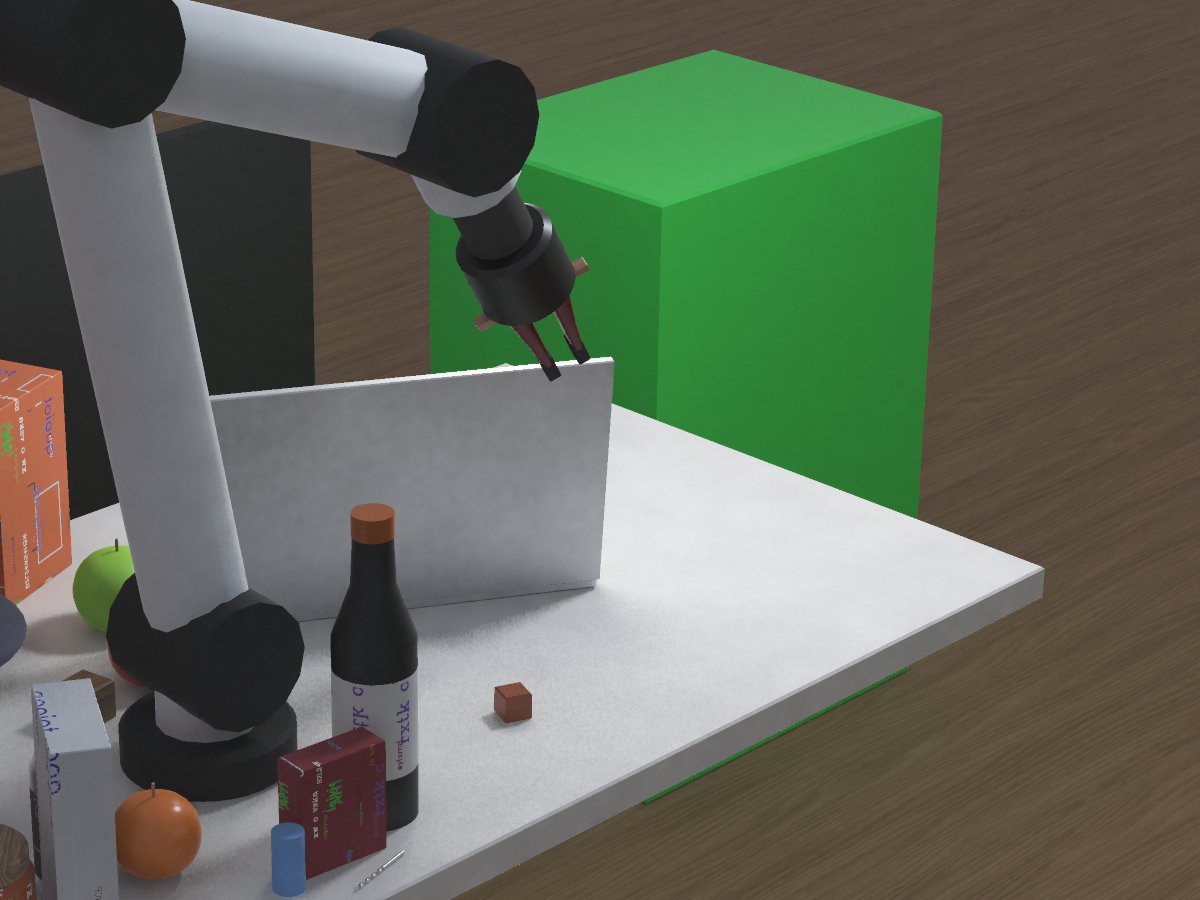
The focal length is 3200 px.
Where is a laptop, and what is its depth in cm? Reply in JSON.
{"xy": [446, 474], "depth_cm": 249.4}
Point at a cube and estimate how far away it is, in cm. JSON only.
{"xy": [513, 702], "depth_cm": 237.3}
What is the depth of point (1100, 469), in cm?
441.8
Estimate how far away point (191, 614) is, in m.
2.22
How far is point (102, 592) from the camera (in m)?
2.47
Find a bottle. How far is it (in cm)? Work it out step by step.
Pixel: (378, 659)
Edges: (331, 667), (417, 666)
Span in pixels = √((417 − 331)² + (667 − 666)²) = 86 px
True span ≈ 5.9 cm
Depth = focal length × true span ÷ span in pixels = 3200 × 5.9 ÷ 86 = 219.5 cm
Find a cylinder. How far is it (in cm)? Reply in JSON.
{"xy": [288, 859], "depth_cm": 213.6}
